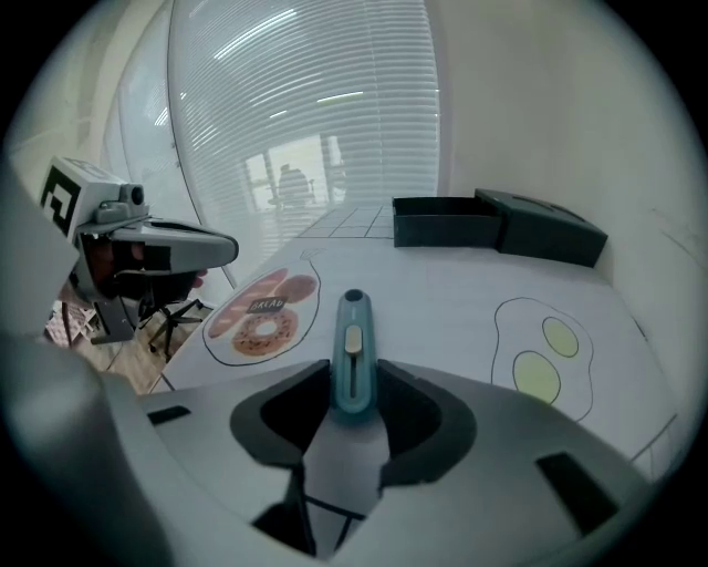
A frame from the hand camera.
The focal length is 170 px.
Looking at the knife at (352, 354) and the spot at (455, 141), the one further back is the spot at (455, 141).
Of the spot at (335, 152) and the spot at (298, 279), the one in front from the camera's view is the spot at (298, 279).
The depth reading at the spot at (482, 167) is two hundred ninety-seven millimetres.
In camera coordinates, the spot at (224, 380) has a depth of one hundred four millimetres.
